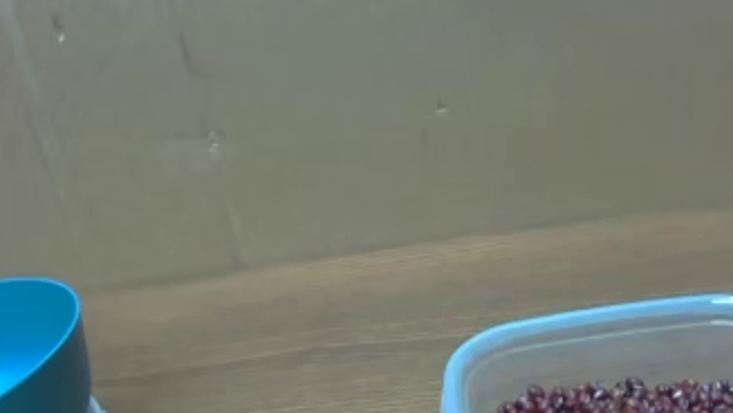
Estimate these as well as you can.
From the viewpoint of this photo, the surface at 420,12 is 22 inches away.
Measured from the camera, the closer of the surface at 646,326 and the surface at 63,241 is the surface at 646,326.
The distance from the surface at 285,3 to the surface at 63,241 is 11 inches.
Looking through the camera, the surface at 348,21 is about 23 inches away.
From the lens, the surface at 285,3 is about 23 inches away.
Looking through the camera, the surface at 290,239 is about 25 inches away.
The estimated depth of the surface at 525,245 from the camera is 23 inches.
